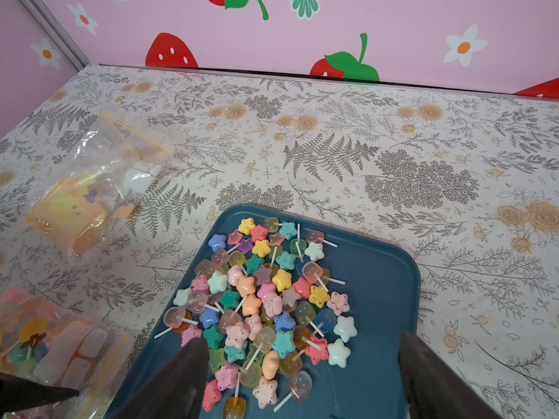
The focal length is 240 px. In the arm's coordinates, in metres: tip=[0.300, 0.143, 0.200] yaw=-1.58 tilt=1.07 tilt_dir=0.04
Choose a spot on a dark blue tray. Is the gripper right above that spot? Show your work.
Dark blue tray: pixel (356, 393)
Going straight down, the gripper lands at: (320, 378)
Offset right in the image ≈ 0.034 m
Offset up in the image ≈ -0.011 m
Image right, in the arm's axes = (cos(yaw), sin(yaw)) = (cos(-1.58), sin(-1.58)) = (-0.009, -1.000)
Image up, in the arm's axes = (-sin(yaw), cos(yaw)) = (1.000, -0.009)
Move = offset right · image right + offset up · image up = 0.034 · (-0.009, -1.000) + (-0.011) · (1.000, -0.009) = (-0.011, -0.034) m
New position = tip + move = (0.300, 0.143) + (-0.011, -0.034) = (0.289, 0.109) m
Length of the move = √((-0.011)² + (-0.034)²) = 0.036 m
Lined up (within 0.02 m)? 0.036 ≥ 0.02, so no
